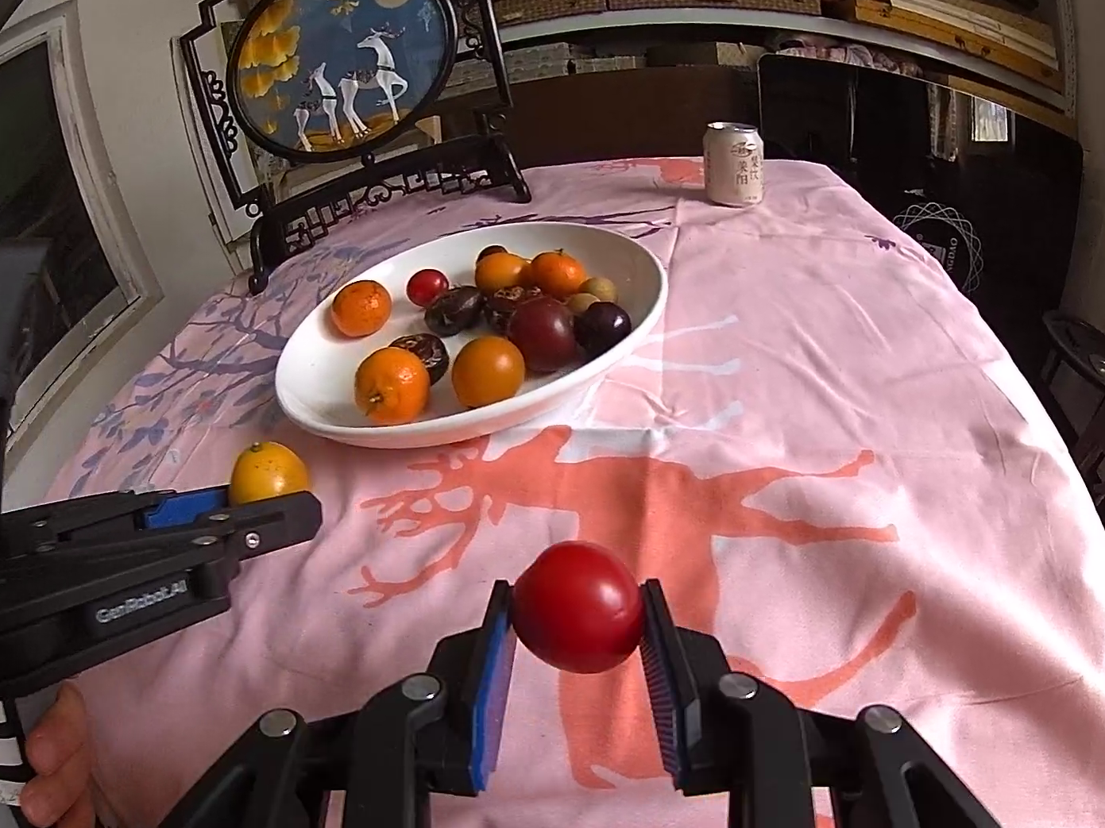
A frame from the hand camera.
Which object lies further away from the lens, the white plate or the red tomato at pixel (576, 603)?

the white plate

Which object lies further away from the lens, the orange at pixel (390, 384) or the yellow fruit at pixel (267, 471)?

the orange

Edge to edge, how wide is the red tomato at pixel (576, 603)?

0.031 m

